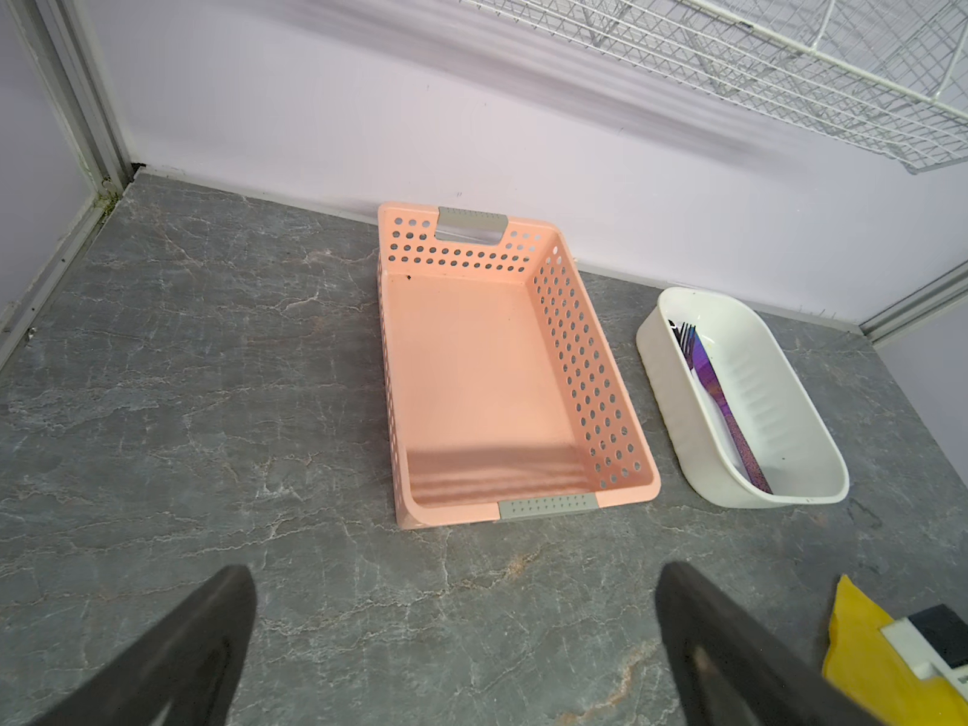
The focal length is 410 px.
[request] Along the approach axis only, how far from the fingertips to the basket near <518, 437>, in centimetres? Round it. Just the number.
[reply] 27
[request] Is the basket near <518, 437> further left than the gripper is?
[reply] nope
